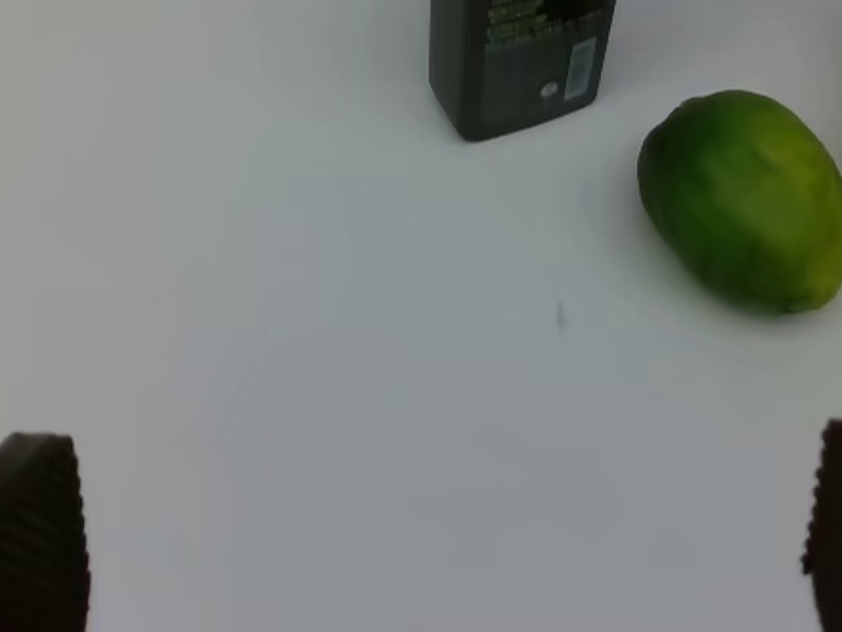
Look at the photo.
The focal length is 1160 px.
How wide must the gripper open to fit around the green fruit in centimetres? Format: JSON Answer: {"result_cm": 5.1}
